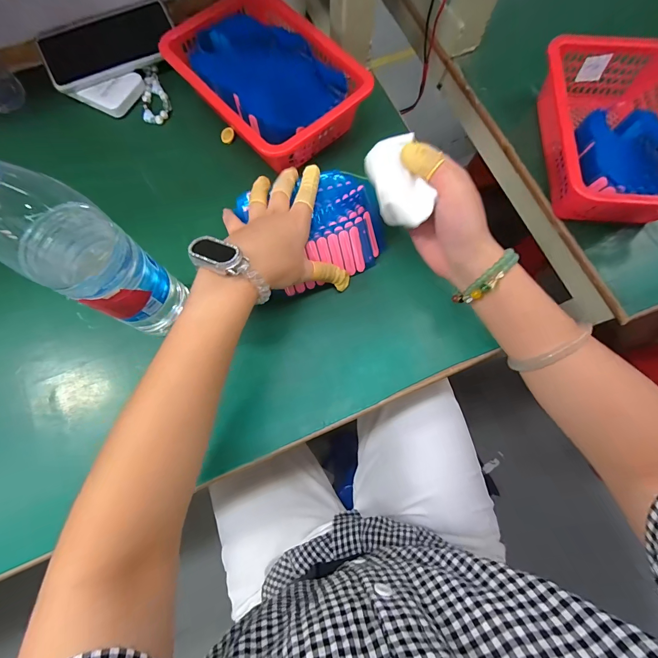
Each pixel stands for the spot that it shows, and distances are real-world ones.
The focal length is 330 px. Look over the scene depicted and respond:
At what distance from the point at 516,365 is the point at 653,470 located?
117 mm

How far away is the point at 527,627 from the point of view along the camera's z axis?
189mm

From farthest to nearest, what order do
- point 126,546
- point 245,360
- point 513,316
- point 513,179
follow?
point 513,179
point 245,360
point 513,316
point 126,546

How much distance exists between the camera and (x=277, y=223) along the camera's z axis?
0.982 ft

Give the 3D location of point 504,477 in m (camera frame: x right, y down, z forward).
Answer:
(0.515, 0.436, 0.959)

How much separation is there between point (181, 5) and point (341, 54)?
25.9cm

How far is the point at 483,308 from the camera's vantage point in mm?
302

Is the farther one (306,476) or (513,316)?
(306,476)

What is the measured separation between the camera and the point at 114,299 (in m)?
0.245

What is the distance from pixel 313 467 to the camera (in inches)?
21.85

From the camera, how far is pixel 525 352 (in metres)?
0.296

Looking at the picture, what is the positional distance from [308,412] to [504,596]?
20.5 centimetres

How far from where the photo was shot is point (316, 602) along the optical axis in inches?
9.16

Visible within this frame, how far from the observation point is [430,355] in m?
0.358

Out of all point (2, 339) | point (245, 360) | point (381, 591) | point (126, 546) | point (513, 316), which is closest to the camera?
point (126, 546)

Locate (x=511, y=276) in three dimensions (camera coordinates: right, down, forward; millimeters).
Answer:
(158, -46, 283)

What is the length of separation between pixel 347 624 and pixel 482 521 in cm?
29.6

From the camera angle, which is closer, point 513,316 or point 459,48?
point 513,316

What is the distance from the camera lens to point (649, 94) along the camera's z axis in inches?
15.26

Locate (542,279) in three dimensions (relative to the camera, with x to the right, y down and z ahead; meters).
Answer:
(0.283, -0.066, 0.432)

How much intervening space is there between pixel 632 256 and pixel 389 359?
32.5 centimetres

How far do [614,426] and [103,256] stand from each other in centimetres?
41.2

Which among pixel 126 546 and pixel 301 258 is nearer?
pixel 126 546
